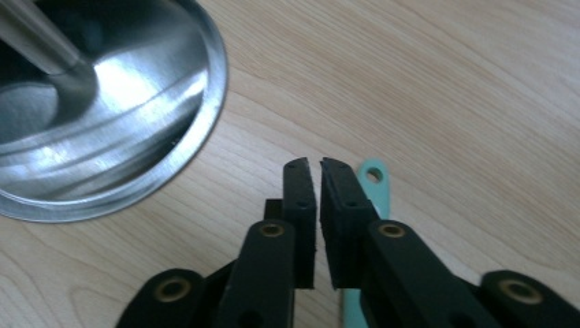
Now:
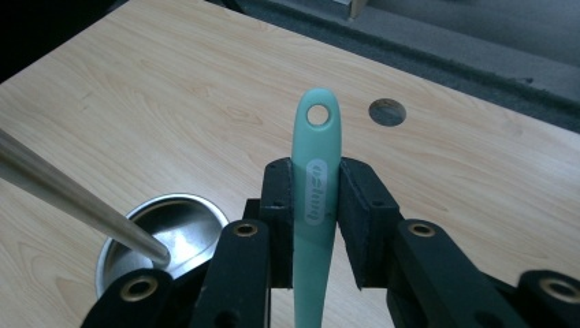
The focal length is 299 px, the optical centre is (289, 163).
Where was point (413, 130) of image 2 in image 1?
out of view
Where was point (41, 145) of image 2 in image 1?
out of view
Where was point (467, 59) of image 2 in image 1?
out of view
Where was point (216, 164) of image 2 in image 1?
out of view
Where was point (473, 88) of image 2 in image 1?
out of view
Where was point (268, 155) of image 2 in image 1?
out of view
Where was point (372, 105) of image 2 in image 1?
out of view
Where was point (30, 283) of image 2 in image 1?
out of view
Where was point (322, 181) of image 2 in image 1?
moved
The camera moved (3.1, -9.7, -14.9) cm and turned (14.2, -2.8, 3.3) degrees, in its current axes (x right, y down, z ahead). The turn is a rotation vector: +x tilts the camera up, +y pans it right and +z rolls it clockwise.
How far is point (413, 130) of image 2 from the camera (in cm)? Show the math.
Match in image 1: out of view, so can't triangulate
Depth: about 38.2 cm
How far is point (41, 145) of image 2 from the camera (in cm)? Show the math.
Match in image 1: out of view, so can't triangulate
Depth: about 40.6 cm
